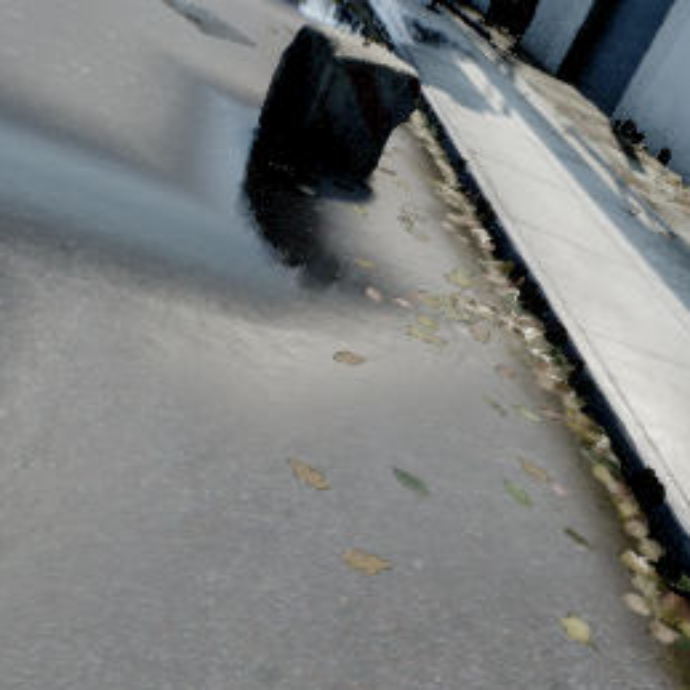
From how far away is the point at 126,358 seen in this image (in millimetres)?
3522

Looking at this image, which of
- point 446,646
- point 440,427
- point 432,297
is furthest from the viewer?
point 432,297

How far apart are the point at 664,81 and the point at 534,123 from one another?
4.04 m

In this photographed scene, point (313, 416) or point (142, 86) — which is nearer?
point (313, 416)

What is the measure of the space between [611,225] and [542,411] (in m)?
4.53

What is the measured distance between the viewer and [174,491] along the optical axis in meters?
2.94

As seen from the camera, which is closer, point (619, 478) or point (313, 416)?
point (313, 416)

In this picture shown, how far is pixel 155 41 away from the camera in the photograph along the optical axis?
25.8 feet

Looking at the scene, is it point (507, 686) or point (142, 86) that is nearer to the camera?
point (507, 686)

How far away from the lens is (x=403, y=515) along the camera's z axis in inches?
130

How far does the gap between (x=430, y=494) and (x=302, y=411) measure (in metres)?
0.65

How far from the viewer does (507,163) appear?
8.85m

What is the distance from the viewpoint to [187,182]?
17.7 feet

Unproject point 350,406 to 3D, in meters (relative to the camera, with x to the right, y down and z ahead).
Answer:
(0.05, 0.30, 3.87)

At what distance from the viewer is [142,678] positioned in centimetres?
226

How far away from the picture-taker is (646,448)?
4.26m

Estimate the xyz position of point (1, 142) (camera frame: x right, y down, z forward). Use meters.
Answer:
(-1.74, -1.01, 4.80)

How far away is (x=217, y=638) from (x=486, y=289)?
396 cm

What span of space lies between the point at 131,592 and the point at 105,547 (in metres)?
0.19

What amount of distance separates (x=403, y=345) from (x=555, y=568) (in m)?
1.65

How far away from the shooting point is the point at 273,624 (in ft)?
8.46

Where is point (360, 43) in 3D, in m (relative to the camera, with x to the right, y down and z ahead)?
(0.18, -2.26, 6.82)

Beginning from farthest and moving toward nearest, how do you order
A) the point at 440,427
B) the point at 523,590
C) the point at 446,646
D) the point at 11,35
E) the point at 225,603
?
the point at 11,35 → the point at 440,427 → the point at 523,590 → the point at 446,646 → the point at 225,603
